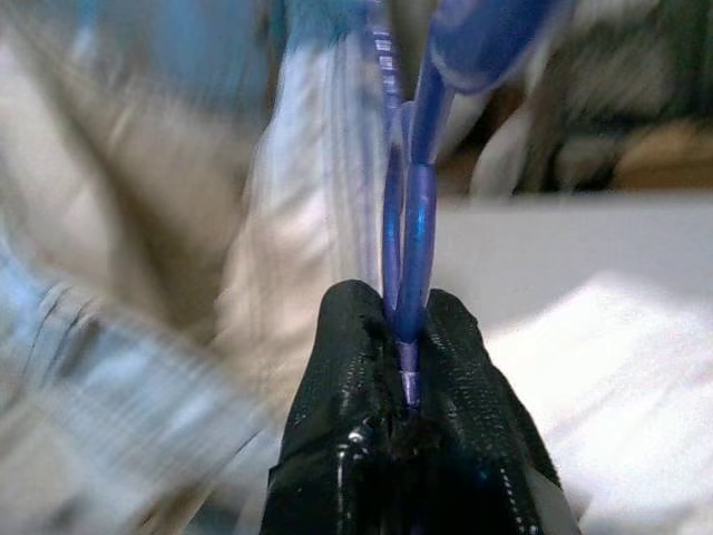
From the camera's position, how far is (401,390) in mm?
68

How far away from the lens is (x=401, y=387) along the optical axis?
0.226ft

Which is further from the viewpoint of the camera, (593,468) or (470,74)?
(593,468)

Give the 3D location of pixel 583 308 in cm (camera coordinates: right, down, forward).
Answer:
(19.8, 3.8, 39.5)

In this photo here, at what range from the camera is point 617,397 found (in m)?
0.28

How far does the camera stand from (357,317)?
0.251ft

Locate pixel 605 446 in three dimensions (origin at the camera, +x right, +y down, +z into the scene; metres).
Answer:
(0.140, 0.103, 0.255)

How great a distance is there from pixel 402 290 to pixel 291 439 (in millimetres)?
31

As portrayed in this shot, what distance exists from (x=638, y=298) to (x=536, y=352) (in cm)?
12.2

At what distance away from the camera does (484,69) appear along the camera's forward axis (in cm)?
5.7

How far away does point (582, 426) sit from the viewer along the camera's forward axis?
269 mm

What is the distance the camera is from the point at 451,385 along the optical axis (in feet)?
0.21

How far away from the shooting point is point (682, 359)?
29.0 cm

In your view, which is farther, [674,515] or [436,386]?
[674,515]

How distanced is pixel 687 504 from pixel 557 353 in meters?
0.12

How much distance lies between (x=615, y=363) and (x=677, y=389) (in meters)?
0.04

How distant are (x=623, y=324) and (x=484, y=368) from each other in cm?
33.8

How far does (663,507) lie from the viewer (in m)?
0.22

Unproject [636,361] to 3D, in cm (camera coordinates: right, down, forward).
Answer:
(18.8, 6.5, 30.3)

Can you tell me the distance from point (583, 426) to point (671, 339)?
106 mm
